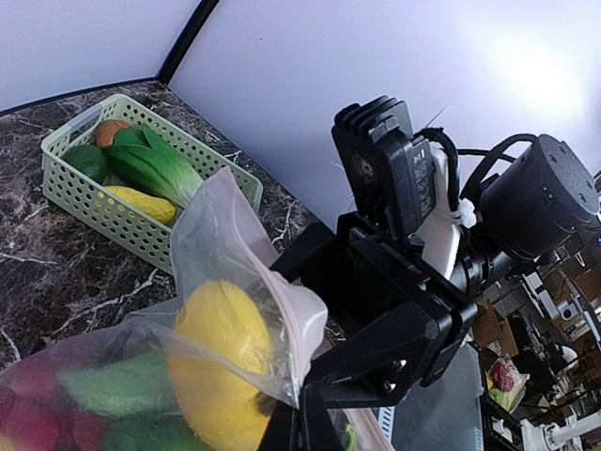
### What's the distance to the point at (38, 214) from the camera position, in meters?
It's 0.319 m away.

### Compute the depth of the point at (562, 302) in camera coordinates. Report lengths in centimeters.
It's 64.4 cm away.

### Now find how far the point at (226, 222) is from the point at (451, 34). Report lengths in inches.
That's roughly 27.4 in.

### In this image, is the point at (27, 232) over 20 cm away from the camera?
yes

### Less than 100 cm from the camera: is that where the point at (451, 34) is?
yes

